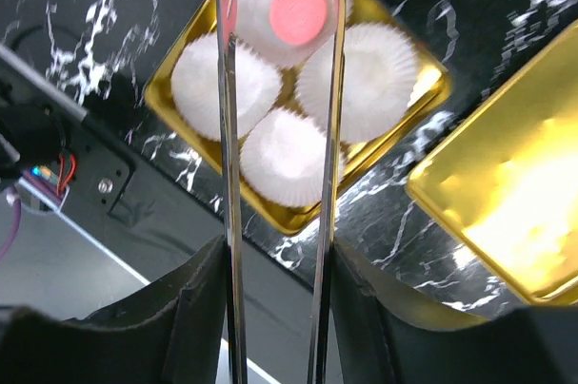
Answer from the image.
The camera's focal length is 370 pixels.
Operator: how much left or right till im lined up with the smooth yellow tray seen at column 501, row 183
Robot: right by 18.0 cm
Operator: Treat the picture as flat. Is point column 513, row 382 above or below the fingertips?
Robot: below
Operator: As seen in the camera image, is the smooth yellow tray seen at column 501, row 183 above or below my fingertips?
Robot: above
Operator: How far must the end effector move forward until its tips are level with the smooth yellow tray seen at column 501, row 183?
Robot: 11.8 cm
